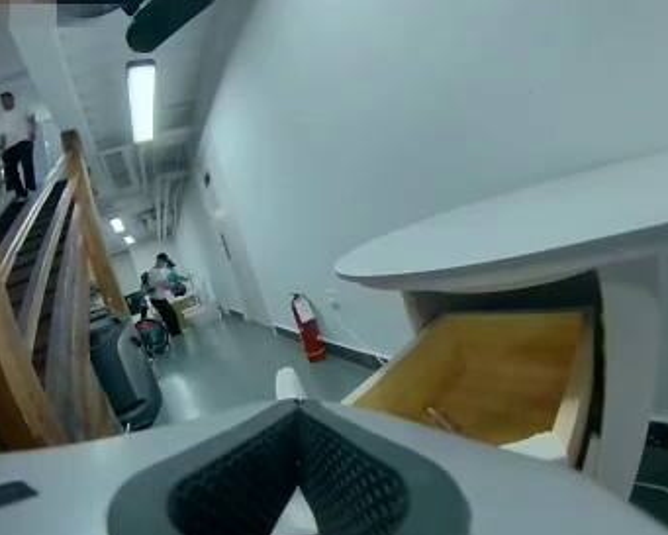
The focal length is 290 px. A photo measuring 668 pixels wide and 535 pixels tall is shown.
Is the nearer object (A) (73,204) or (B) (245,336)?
(A) (73,204)

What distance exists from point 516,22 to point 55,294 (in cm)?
177.9

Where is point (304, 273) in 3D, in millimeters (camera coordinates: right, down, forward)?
(-190, 39, 1912)

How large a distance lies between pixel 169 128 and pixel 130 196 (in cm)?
154.9

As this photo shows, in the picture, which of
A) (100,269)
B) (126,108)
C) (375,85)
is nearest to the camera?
(375,85)

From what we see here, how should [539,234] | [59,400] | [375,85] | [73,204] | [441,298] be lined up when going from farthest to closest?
1. [73,204]
2. [375,85]
3. [59,400]
4. [441,298]
5. [539,234]

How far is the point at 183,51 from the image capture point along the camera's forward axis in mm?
1888

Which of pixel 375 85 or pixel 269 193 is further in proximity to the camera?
pixel 269 193

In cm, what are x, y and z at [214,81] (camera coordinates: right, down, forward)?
(-94.7, -151.1, 203.7)

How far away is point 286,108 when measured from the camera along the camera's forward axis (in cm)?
142.5

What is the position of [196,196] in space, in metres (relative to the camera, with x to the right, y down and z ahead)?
(-1.837, -0.953, 3.669)

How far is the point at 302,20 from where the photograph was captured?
3.553 feet

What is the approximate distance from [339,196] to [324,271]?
0.502m

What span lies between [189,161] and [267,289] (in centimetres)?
222.0

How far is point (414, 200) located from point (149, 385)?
197.8 centimetres

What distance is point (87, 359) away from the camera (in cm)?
117.8

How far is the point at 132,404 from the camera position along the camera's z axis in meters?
1.472

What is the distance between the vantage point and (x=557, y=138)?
585 mm

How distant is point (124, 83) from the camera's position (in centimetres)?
189.8

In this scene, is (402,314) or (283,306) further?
(283,306)

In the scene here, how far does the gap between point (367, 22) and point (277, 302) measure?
84.06 inches

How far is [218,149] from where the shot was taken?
8.095 ft

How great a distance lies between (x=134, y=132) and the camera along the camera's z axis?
2218 millimetres
